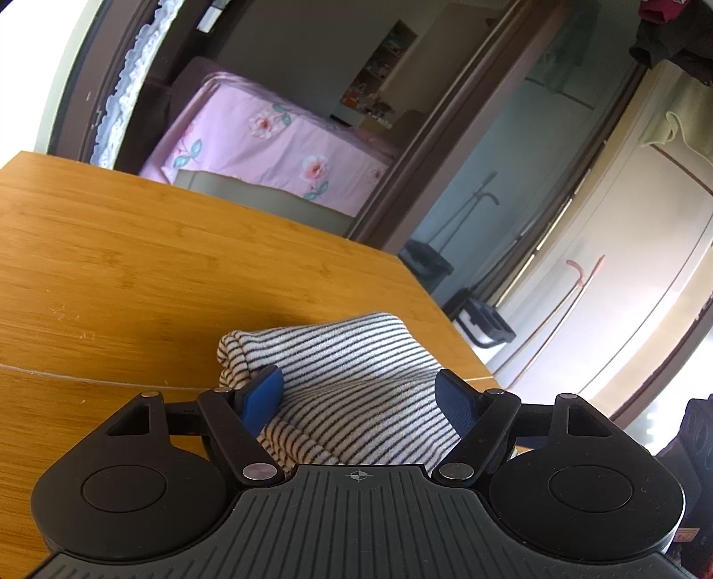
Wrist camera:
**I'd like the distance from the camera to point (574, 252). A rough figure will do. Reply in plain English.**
From the lens, point (574, 252) is about 127 centimetres away.

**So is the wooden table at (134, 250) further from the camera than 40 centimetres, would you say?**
No

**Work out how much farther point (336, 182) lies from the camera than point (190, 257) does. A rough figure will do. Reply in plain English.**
The distance from the camera to point (336, 182) minus the distance to point (190, 257) comes out to 115 centimetres.

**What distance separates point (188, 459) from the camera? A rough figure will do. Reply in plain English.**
Judging by eye, point (188, 459) is 6 centimetres from the camera.

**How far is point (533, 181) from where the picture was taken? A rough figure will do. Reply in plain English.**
The camera is separated from point (533, 181) by 138 centimetres.

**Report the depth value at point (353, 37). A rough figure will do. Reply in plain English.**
The camera's distance to point (353, 37) comes out to 272 centimetres.

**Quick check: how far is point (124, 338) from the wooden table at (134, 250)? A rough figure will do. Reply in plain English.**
Measured in 3D, the distance from point (124, 338) to the wooden table at (134, 250) is 9 centimetres.

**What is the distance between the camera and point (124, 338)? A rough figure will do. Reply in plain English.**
Point (124, 338) lies at roughly 16 centimetres from the camera.

